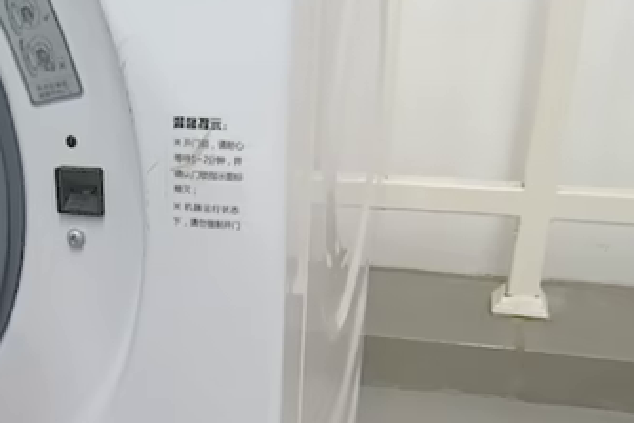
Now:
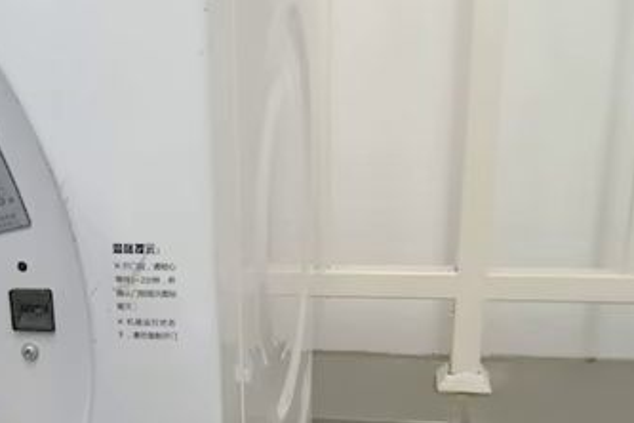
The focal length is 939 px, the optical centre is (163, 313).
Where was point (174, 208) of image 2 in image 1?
[245, 82]
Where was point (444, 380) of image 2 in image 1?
[500, 302]
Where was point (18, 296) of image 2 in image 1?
[64, 174]
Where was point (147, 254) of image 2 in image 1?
[212, 130]
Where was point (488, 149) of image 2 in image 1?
[567, 56]
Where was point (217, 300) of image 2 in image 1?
[289, 187]
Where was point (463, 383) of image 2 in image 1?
[520, 307]
